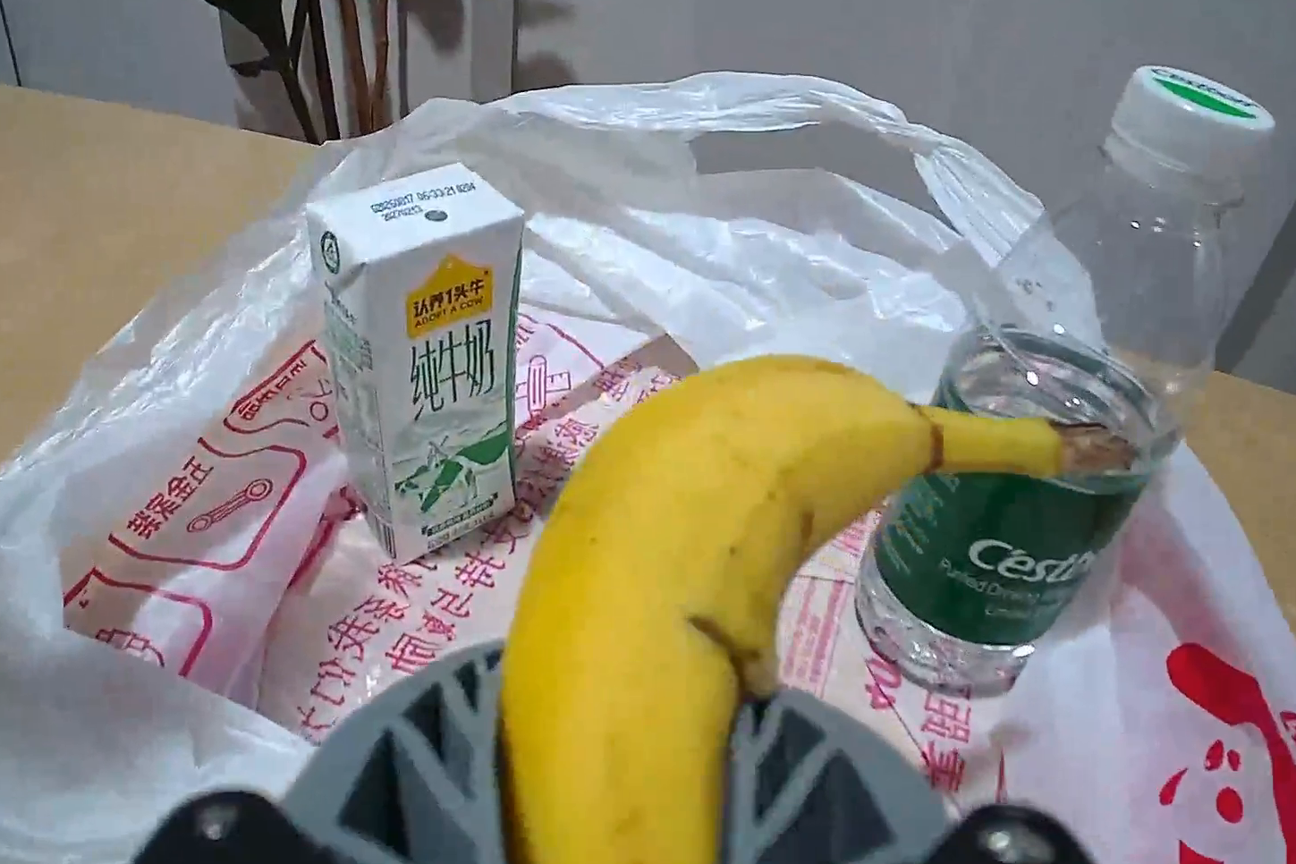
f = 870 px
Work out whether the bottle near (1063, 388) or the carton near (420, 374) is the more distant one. the carton
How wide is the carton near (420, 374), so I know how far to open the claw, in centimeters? 5.4 cm
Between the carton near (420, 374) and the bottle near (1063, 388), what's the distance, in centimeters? 16.6 cm
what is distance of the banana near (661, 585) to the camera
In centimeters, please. 10.2 cm
